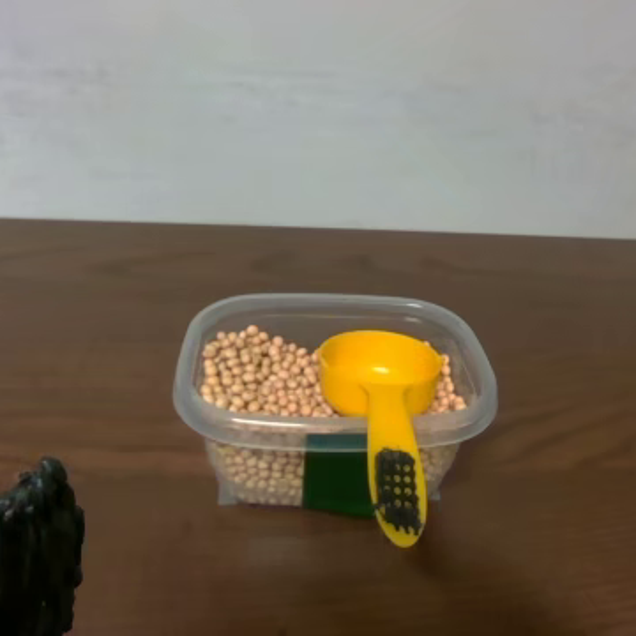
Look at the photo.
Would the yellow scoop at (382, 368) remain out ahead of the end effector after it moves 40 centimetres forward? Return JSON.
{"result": false}
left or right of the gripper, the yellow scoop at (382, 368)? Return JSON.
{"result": "right"}
